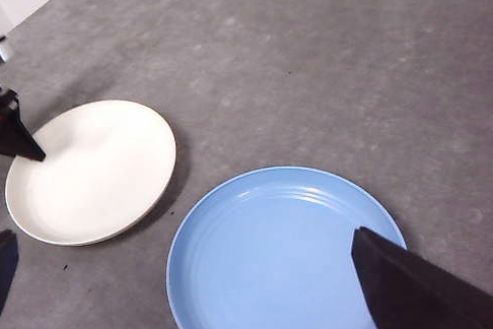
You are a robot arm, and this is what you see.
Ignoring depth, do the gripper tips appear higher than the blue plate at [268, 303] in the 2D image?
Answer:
Yes.
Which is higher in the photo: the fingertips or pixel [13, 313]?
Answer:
In the photo, the fingertips appear higher than pixel [13, 313].
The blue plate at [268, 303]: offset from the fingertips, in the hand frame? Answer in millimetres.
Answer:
The blue plate at [268, 303] is 70 mm to the right, 201 mm down and 204 mm forward.
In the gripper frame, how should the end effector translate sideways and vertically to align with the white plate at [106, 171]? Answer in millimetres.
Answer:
Aligning the claw with the white plate at [106, 171] in the gripper's frame takes 94 mm to the left and 168 mm down.
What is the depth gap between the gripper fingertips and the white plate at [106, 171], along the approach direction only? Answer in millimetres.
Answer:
391 mm ahead.
